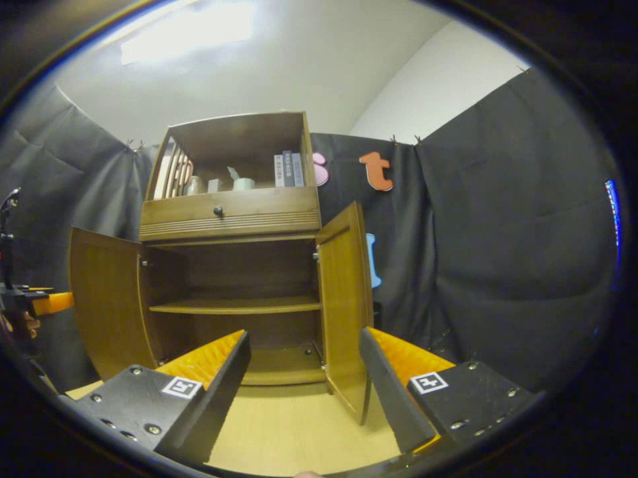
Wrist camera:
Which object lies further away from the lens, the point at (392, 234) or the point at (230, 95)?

point at (230, 95)

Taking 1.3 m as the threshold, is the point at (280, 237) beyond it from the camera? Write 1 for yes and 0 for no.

0

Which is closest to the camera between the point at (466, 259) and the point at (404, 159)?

point at (466, 259)

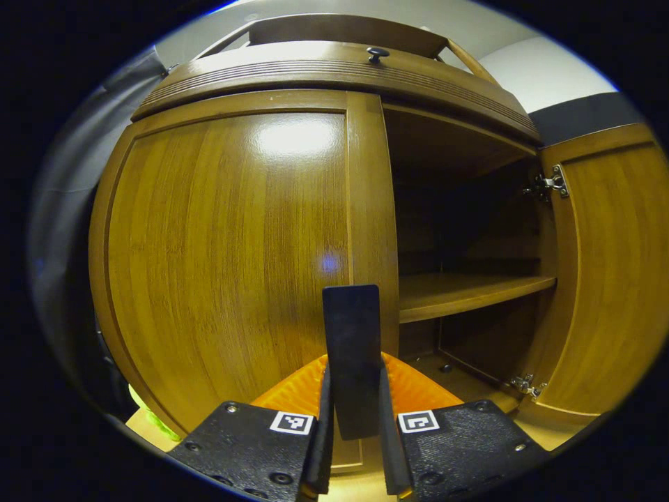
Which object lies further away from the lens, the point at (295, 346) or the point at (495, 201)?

point at (495, 201)

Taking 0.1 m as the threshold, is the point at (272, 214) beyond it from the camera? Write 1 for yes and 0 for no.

1

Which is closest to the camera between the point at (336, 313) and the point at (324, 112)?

point at (336, 313)

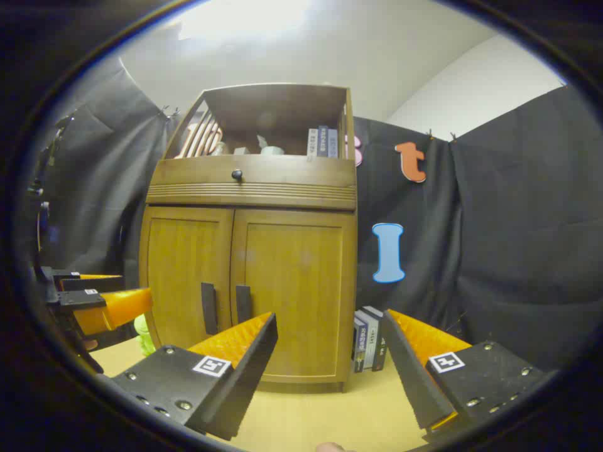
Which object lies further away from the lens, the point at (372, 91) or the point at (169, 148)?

point at (372, 91)

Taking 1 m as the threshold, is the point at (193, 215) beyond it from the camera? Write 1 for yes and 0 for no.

0

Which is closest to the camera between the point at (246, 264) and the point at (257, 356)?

point at (257, 356)

